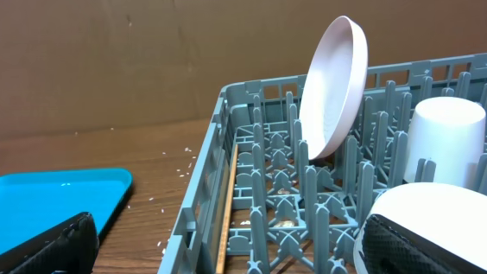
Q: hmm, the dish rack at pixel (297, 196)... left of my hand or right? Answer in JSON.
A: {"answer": "right"}
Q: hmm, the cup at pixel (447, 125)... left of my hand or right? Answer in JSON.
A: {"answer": "right"}
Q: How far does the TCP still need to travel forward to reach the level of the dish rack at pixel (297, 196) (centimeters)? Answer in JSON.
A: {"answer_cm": 20.4}
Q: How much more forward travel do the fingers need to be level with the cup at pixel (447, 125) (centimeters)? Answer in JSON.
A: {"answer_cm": 16.9}
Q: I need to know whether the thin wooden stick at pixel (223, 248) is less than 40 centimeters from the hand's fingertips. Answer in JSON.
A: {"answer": true}
